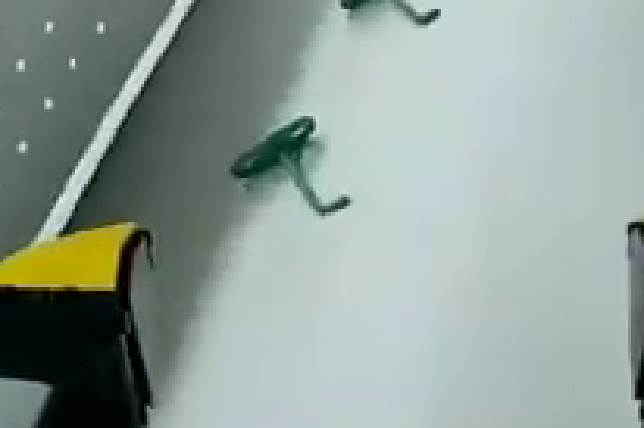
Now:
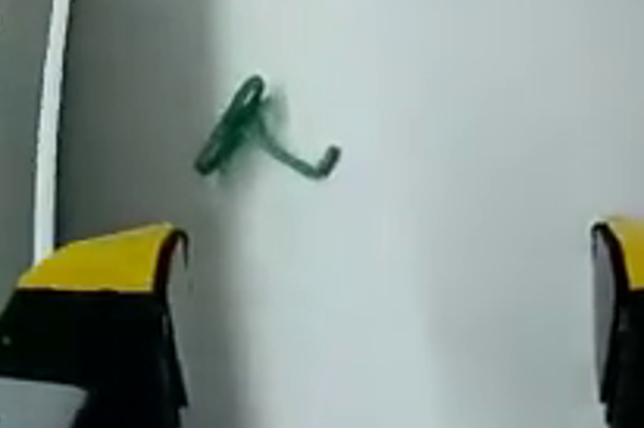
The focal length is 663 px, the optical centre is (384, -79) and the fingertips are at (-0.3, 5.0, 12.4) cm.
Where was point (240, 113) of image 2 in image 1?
[285, 141]
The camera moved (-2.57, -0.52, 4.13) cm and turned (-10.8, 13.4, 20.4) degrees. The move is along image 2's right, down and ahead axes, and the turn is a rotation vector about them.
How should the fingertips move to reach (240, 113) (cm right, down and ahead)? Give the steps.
Same point in image 1: (285, 141)
Lens distortion: too large to triangulate
Depth by eye ≈ 23.7 cm
Right of the camera ≈ -5.4 cm
Down from the camera ≈ 7.2 cm
From the fingertips = (right, down, depth) - fingertips = (-5.4, 7.2, 23.7) - (-0.3, 5.0, 12.4) = (-5.1, 2.2, 11.3) cm
Is that point where the fingertips would close? no
